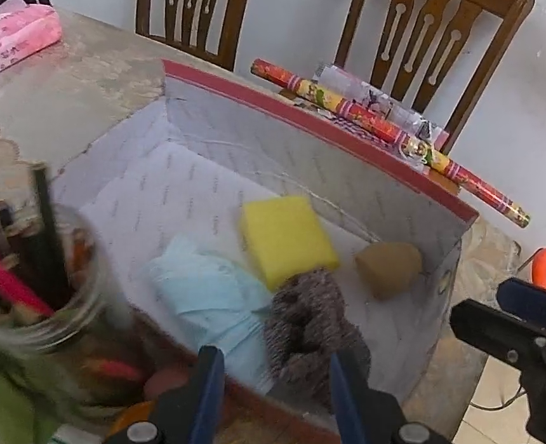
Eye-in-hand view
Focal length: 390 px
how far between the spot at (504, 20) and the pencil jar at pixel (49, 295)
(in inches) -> 35.9 in
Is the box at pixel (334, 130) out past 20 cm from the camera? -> Yep.
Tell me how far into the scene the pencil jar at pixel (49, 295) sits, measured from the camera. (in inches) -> Its depth is about 5.2 in.
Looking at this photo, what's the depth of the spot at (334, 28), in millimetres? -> The camera is 1050 mm from the spot at (334, 28).
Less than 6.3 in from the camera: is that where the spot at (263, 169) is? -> Nope.
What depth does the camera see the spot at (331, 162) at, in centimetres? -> Maybe 28.2 cm.
